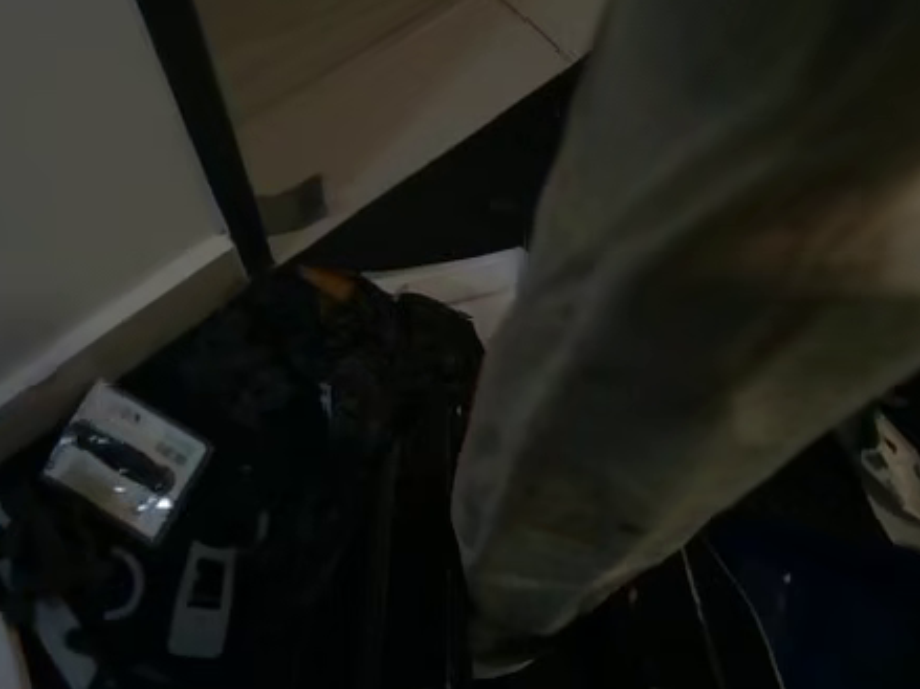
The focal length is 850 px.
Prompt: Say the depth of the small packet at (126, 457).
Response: 71.2 centimeters

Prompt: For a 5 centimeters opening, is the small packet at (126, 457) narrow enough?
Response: No

